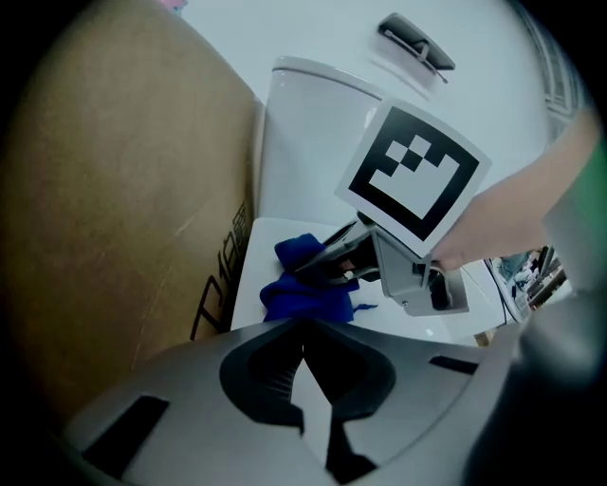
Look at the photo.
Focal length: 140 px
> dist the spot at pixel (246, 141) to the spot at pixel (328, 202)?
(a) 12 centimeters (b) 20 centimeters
(b) 20 centimeters
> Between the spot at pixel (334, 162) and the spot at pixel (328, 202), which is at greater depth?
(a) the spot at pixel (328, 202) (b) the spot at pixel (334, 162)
(a) the spot at pixel (328, 202)
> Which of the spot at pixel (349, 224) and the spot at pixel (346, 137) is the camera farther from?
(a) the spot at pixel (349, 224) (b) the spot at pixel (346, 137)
(b) the spot at pixel (346, 137)
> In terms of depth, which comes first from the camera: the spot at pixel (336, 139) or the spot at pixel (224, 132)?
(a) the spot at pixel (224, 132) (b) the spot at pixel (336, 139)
(a) the spot at pixel (224, 132)
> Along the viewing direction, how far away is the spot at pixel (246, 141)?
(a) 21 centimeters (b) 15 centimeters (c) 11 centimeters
(a) 21 centimeters
